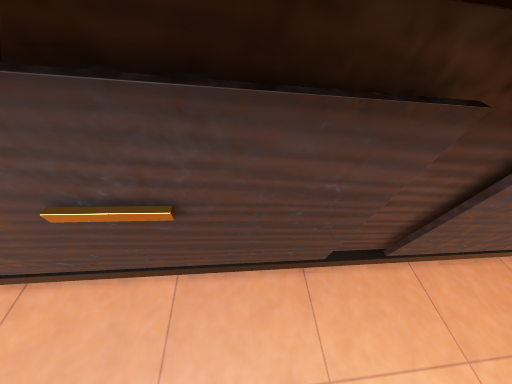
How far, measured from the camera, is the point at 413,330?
2.573 ft

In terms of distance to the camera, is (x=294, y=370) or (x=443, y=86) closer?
(x=443, y=86)

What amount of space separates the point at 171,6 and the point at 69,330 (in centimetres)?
105.3

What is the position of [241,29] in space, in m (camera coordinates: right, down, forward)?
(-0.019, -0.208, 0.231)

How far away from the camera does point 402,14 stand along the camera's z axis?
233 mm

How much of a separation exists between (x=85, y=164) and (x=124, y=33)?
0.21 m

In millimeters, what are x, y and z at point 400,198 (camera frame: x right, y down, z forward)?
(458, 21, 572)

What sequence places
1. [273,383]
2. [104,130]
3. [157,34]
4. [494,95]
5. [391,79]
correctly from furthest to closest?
[273,383], [494,95], [391,79], [104,130], [157,34]

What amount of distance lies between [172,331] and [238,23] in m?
0.94

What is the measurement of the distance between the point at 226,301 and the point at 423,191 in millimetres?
831

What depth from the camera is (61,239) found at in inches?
18.90

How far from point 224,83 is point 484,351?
1.40 metres

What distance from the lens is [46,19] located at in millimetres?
210

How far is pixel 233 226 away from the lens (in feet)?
1.65

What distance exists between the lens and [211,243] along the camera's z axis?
0.57 metres

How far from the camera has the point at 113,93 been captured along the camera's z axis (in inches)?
8.74

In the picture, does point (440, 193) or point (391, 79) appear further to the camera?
point (440, 193)

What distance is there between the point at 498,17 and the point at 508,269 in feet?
4.93

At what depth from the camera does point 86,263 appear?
0.62m

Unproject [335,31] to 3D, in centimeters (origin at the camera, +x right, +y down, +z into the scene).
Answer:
(10.6, -21.4, 24.0)

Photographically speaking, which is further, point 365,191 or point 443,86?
point 365,191

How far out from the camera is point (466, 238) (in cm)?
73.6

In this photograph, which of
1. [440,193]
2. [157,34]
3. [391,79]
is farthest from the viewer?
[440,193]
